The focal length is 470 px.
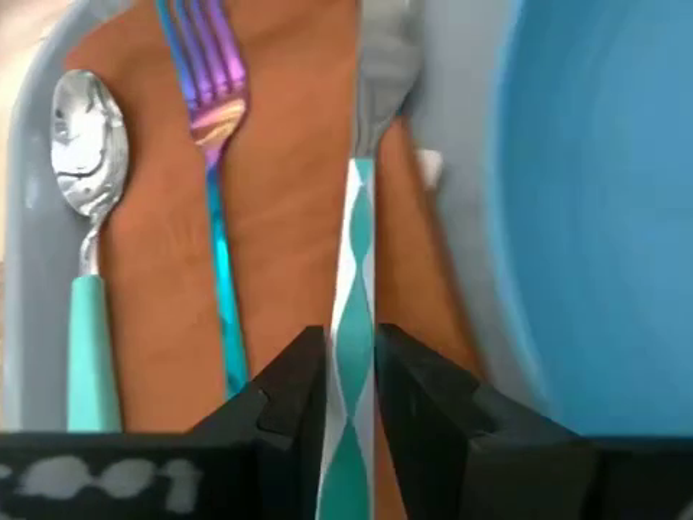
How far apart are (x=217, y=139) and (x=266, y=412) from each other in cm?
11.9

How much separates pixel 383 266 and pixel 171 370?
3.10 inches

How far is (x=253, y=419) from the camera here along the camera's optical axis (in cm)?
6.2

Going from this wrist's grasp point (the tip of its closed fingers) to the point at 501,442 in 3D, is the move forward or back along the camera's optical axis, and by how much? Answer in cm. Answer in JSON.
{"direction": "back", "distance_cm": 5.2}

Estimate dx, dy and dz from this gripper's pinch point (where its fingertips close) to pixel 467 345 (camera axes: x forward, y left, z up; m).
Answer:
(0.004, -0.027, 0.000)

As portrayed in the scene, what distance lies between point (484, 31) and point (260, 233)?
9.2cm

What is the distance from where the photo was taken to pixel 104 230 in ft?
0.565

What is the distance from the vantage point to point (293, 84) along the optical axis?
0.510 ft

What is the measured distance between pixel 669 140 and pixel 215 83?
0.442 feet

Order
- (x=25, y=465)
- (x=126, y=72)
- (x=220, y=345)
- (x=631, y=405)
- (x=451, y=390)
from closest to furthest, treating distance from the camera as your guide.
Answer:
(x=25, y=465) < (x=451, y=390) < (x=631, y=405) < (x=220, y=345) < (x=126, y=72)

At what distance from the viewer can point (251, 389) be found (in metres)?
0.072

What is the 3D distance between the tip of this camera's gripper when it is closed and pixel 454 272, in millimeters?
34

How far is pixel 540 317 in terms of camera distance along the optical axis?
111mm

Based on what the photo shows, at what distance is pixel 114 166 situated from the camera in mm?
170

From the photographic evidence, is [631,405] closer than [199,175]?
Yes

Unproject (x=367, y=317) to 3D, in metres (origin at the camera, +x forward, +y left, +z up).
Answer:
(0.112, -0.005, -0.014)

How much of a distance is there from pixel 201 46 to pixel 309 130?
2.24 inches

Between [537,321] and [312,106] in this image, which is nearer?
[537,321]

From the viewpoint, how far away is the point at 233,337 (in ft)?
0.462

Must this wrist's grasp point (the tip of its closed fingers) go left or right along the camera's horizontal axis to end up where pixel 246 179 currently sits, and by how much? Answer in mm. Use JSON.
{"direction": "left", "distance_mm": 36}

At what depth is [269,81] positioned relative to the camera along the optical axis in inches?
6.26

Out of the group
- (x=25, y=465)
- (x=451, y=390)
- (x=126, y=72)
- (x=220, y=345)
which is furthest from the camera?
(x=126, y=72)

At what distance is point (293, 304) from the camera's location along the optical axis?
0.136 metres

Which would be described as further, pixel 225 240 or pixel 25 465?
pixel 225 240

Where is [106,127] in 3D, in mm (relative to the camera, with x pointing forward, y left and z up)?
(171, 91, 50)

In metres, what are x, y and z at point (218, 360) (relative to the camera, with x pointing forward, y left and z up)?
(0.142, 0.040, -0.031)

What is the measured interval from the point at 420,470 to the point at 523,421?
0.070 ft
